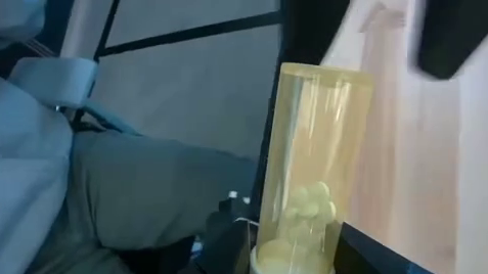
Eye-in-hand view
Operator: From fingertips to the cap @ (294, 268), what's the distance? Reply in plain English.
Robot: I estimate 1.9 cm.
